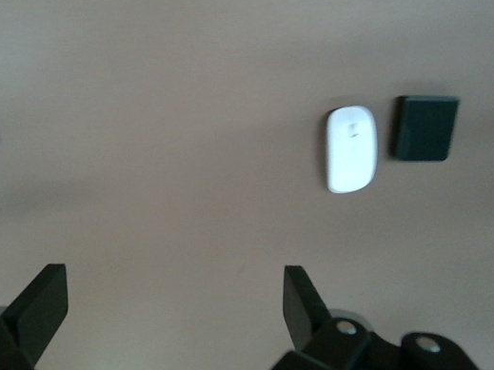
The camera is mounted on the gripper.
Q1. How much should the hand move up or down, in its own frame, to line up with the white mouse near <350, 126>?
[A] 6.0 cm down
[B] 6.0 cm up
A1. B

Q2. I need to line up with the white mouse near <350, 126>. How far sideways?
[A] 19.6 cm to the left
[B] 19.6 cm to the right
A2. B

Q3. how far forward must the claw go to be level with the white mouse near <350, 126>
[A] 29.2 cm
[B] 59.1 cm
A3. A

